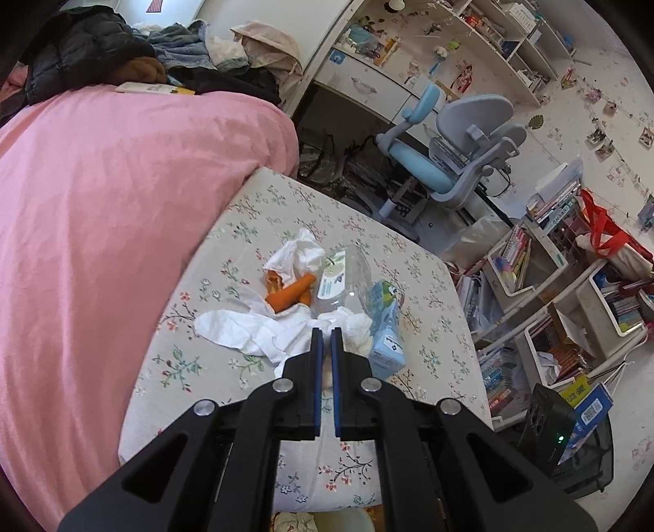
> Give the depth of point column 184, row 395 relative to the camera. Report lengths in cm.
16.3 centimeters.
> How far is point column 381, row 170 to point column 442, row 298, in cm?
134.0 centimeters.
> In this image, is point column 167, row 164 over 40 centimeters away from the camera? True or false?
False.
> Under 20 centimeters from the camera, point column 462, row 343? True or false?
False.
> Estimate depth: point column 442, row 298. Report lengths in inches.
18.8 inches.
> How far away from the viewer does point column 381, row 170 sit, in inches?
62.1 inches.
